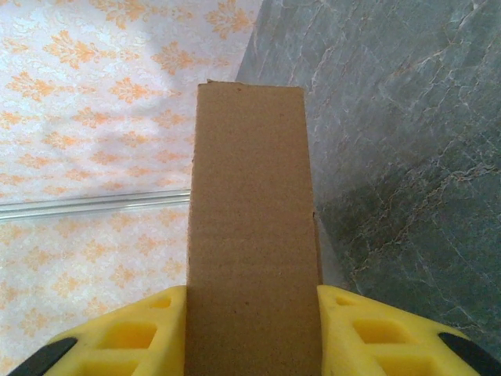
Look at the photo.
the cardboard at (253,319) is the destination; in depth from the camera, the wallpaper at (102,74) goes closer
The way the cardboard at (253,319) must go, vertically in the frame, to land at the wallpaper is up.
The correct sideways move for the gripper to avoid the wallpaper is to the right.
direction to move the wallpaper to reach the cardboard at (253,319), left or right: right
